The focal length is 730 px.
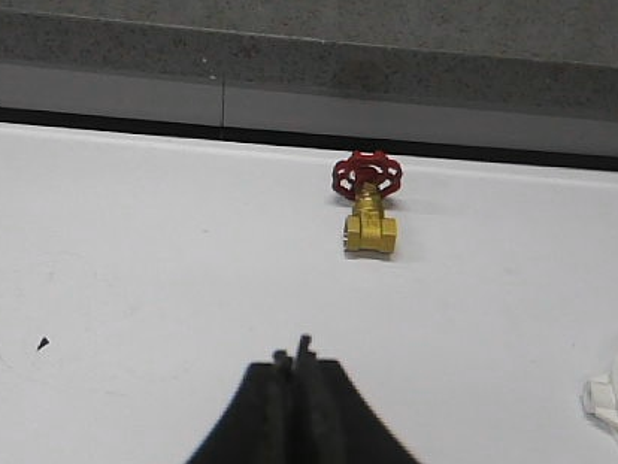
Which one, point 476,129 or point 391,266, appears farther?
point 476,129

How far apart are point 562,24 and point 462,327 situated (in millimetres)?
257

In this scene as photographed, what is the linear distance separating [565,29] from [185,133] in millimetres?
310

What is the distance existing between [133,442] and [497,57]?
378 millimetres

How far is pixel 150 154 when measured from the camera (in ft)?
1.905

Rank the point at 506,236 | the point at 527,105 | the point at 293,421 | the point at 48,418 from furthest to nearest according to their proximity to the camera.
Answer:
the point at 527,105 → the point at 506,236 → the point at 48,418 → the point at 293,421

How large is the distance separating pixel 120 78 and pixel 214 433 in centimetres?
51.5

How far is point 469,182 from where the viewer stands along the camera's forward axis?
591 millimetres

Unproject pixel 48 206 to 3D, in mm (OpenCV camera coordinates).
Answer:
(-186, -18, 519)

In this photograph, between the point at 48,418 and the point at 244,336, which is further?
the point at 244,336

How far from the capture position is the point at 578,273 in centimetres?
51.7

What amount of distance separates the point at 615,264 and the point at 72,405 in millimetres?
378

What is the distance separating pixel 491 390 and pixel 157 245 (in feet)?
0.776

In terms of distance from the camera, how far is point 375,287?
488 mm

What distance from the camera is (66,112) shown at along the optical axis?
59.8cm

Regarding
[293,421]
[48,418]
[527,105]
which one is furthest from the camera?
[527,105]

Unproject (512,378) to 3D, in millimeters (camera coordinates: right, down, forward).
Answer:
(121, 87, 439)

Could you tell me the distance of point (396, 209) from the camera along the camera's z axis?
555mm

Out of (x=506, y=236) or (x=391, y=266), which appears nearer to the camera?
(x=391, y=266)

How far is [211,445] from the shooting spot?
3.75 inches

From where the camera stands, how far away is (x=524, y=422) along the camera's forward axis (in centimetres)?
41.4

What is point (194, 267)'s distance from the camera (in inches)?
19.13

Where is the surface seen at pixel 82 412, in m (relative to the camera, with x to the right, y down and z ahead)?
(-0.121, 0.097, 0.390)
